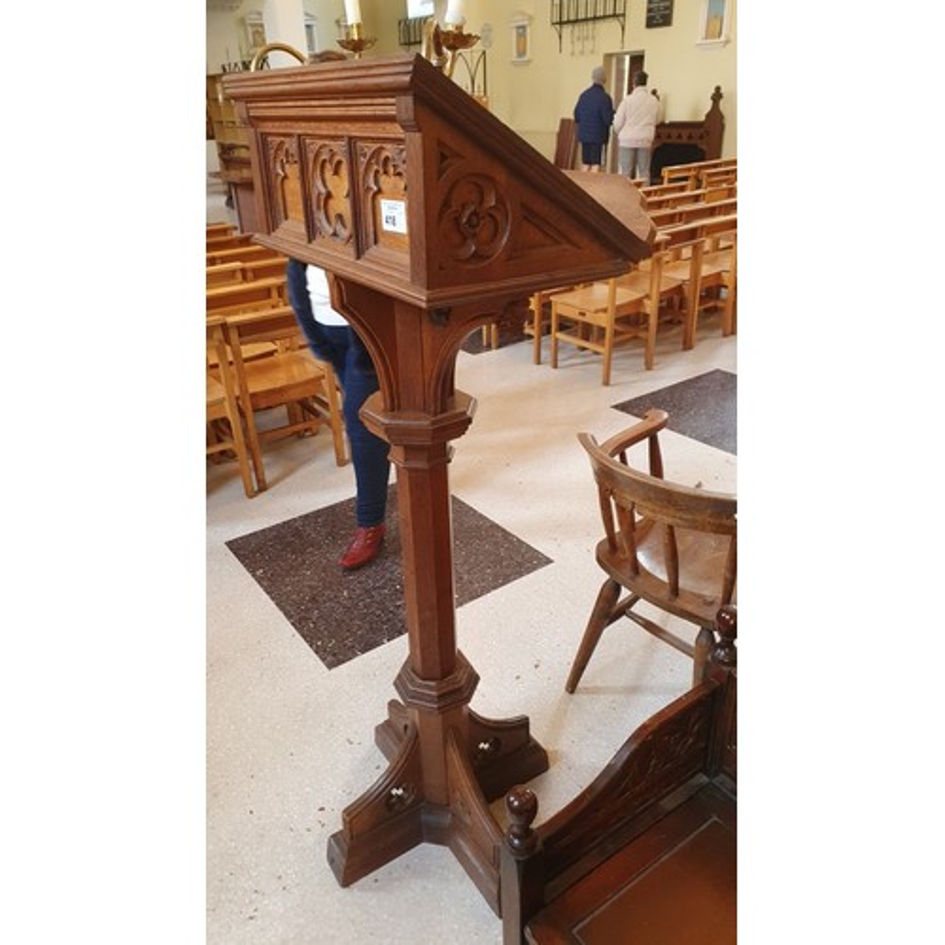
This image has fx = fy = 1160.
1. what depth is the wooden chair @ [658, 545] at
approximately 3.05 m
